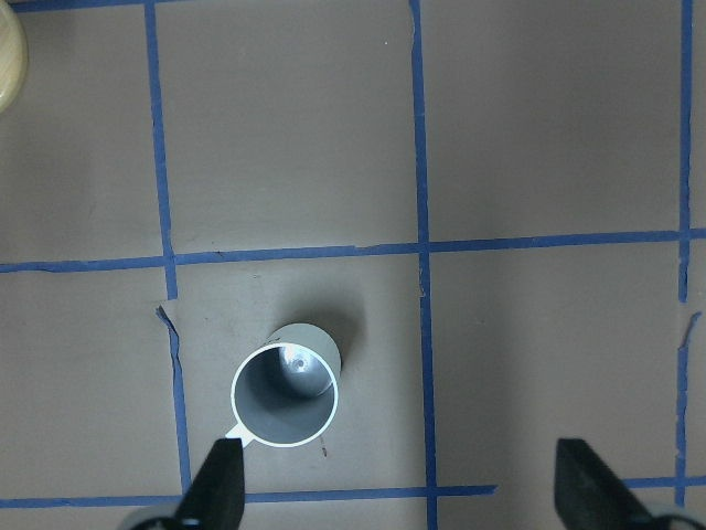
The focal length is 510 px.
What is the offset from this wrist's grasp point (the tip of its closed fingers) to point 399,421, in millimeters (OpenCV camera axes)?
(30, 91, 334)

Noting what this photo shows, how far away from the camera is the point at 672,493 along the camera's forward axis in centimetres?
49.4

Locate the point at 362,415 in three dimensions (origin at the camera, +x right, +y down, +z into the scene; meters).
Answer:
(0.006, 0.144, 0.495)

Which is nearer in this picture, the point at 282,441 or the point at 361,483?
the point at 282,441

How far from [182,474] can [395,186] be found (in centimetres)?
34.9

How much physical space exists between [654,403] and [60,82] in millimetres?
634

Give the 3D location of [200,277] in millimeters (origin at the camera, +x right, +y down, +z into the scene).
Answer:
(-148, 10, 486)

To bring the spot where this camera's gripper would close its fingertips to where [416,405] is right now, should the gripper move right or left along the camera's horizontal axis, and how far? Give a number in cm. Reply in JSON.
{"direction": "right", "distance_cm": 4.6}

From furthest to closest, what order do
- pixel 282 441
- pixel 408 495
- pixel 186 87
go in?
1. pixel 408 495
2. pixel 186 87
3. pixel 282 441

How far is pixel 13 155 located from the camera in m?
0.48

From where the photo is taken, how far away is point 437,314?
0.48m

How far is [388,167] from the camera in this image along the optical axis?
472 millimetres

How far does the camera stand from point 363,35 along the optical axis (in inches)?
18.19

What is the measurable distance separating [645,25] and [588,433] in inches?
14.91

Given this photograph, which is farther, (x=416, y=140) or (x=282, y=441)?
(x=416, y=140)

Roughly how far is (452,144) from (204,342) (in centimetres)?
29.9

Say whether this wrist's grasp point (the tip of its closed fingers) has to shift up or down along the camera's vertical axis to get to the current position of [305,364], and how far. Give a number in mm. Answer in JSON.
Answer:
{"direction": "down", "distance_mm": 36}

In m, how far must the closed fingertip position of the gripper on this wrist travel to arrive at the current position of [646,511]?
0.07

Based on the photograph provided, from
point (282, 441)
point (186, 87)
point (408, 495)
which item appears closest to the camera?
point (282, 441)

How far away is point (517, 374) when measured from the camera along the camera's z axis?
1.599 ft

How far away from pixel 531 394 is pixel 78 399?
0.44m

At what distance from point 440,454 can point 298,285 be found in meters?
0.21

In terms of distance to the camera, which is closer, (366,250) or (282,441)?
(282,441)

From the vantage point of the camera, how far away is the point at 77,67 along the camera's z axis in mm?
470

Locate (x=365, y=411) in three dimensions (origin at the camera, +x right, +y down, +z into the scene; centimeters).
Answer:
(0.9, 13.9, 49.5)

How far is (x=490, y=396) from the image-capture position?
0.49 m

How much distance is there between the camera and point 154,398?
49.7 cm
